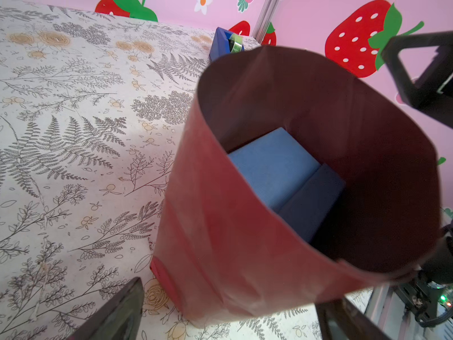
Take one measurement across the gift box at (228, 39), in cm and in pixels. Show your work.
Physical span: about 7.5 cm
Opposite edges: (211, 46), (239, 35)
Span in the image = sqrt((239 - 211)^2 + (46 - 35)^2) = 30 px
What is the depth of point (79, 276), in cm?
17.2
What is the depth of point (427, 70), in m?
0.189
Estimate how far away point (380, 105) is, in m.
0.131
